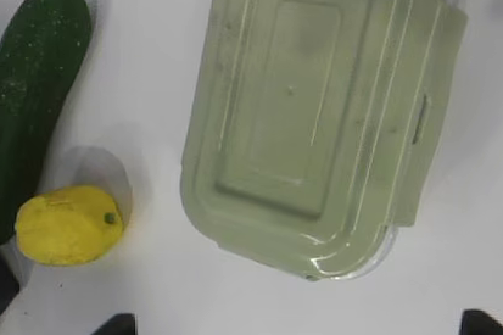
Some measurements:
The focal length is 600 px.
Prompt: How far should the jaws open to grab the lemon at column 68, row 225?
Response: 5.9 cm

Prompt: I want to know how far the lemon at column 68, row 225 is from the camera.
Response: 32.7 cm

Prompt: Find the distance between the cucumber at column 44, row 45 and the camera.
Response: 34.3 cm

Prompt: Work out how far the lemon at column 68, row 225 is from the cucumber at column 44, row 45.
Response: 10.6 cm

